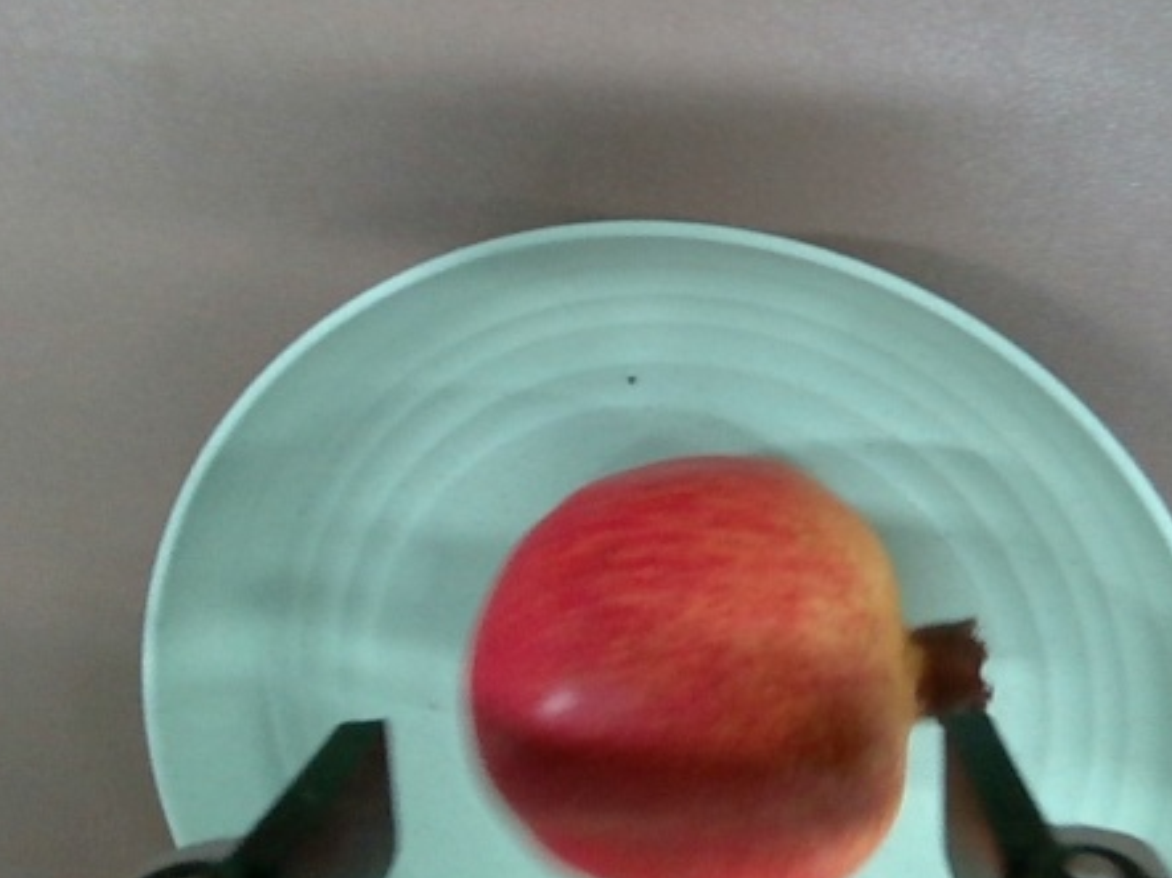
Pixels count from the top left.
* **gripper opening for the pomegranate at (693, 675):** 74 millimetres
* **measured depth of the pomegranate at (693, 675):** 151 millimetres
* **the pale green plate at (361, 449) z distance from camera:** 216 millimetres
